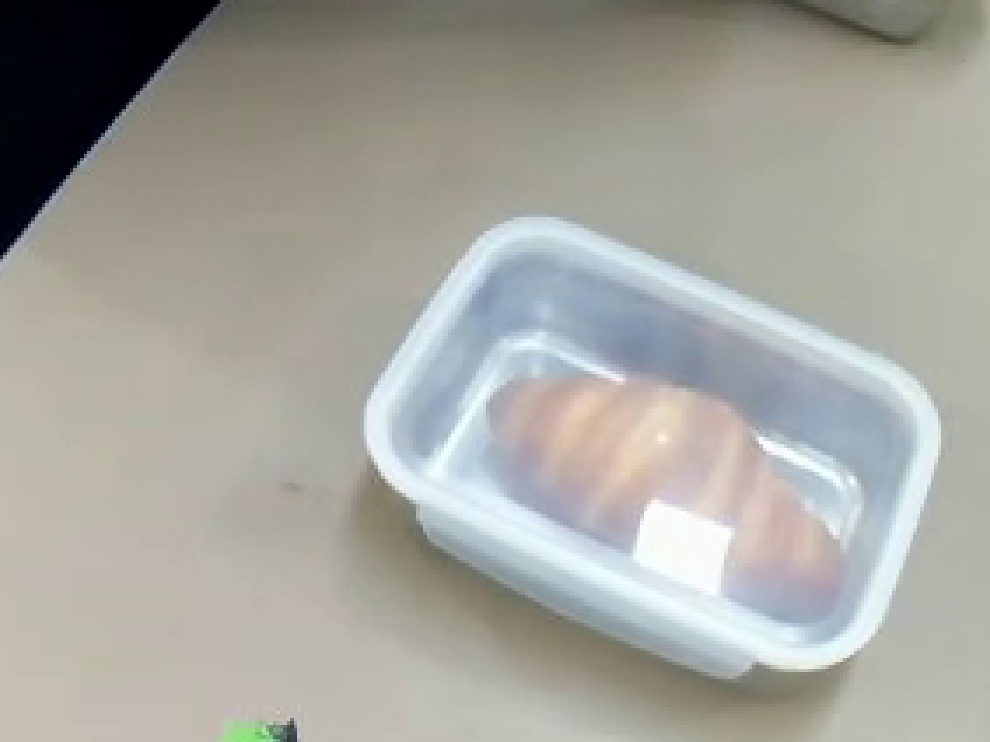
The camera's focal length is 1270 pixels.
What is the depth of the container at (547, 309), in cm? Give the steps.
True size ≈ 19.7 cm
Edge pixels: (399, 347), (901, 562)
Apparent size = sqrt((901 - 399)^2 + (562 - 347)^2) = 546 px
Depth = focal length * true size / apparent size = 1270 * 19.7 / 546 = 45.8 cm
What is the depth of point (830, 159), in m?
0.615
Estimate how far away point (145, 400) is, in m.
0.486
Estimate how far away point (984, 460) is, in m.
0.530
